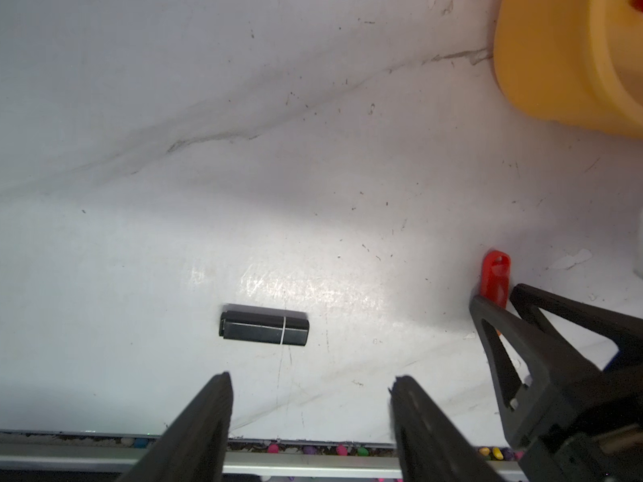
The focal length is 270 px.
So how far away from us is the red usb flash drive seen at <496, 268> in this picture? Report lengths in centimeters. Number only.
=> 18.9
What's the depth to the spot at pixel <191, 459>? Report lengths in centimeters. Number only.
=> 6.7
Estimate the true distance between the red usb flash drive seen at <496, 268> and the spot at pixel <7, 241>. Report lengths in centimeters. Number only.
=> 29.8
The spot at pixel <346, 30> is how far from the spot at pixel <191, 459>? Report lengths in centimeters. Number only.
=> 17.9
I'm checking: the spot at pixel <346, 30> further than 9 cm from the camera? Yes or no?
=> Yes
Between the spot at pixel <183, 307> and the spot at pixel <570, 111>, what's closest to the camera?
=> spot at pixel <570, 111>
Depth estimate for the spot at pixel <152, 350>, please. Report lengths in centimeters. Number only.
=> 17.5
